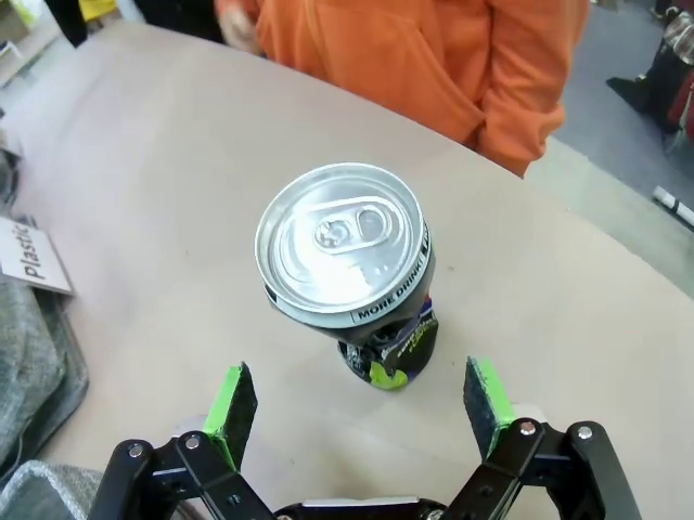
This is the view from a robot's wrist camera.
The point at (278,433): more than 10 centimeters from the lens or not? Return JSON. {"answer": true}
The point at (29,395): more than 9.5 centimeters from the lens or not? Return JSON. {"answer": true}
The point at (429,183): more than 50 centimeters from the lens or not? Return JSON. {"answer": false}
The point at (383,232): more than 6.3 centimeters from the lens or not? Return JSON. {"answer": true}
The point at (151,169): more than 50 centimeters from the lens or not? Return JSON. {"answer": false}
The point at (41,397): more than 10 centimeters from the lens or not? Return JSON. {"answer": true}
